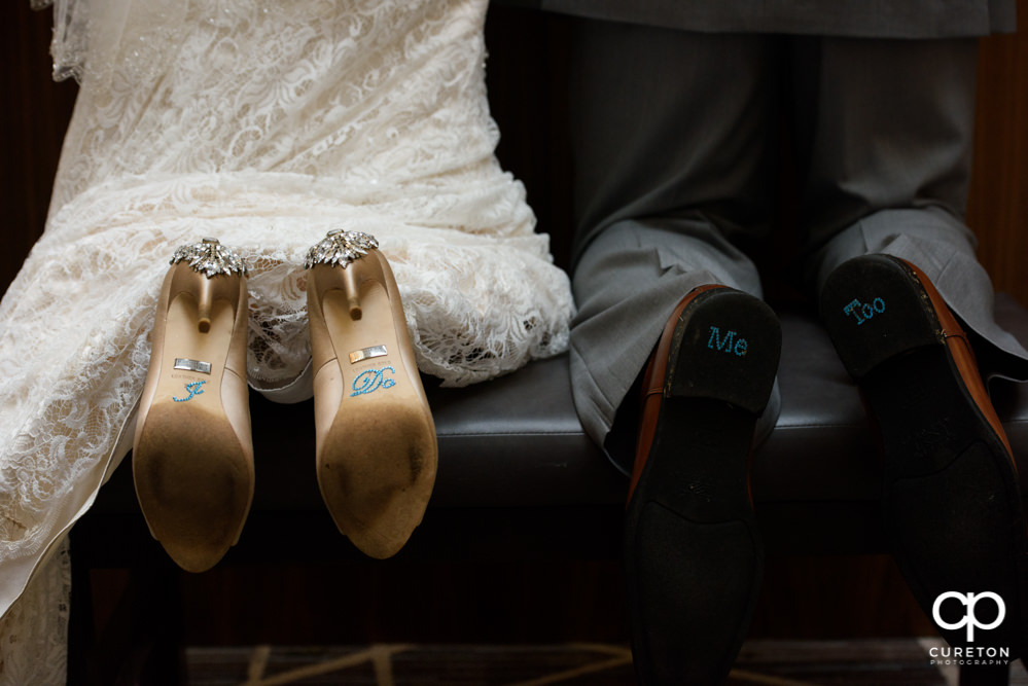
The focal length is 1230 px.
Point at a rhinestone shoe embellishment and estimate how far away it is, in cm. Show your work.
Pixel: (340, 248)
Edge pixels: (304, 262), (374, 239)
Span in the image = sqrt((374 - 304)**2 + (262 - 239)**2) = 74 px
Real span ~ 5.4 cm
Depth = focal length * real span / span in the image = 1230 * 5.4 / 74 = 89.8 cm
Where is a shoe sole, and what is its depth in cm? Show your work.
Pixel: (368, 409)
Edge pixels: (352, 263), (387, 555)
Span in the image = sqrt((387 - 352)**2 + (555 - 263)**2) = 294 px
Real span ~ 19.8 cm
Depth = focal length * real span / span in the image = 1230 * 19.8 / 294 = 82.8 cm
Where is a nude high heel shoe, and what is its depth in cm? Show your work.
Pixel: (197, 411)
Edge pixels: (190, 569), (206, 239)
Span in the image = sqrt((206 - 190)**2 + (569 - 239)**2) = 330 px
Real span ~ 22.3 cm
Depth = focal length * real span / span in the image = 1230 * 22.3 / 330 = 83.1 cm
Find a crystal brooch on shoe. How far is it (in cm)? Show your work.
Pixel: (210, 258)
Edge pixels: (175, 252), (245, 264)
Span in the image = sqrt((245 - 175)**2 + (264 - 252)**2) = 71 px
Real span ~ 5.2 cm
Depth = focal length * real span / span in the image = 1230 * 5.2 / 71 = 90.1 cm
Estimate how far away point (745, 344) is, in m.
0.904
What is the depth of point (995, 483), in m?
0.891
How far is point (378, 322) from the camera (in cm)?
88.8
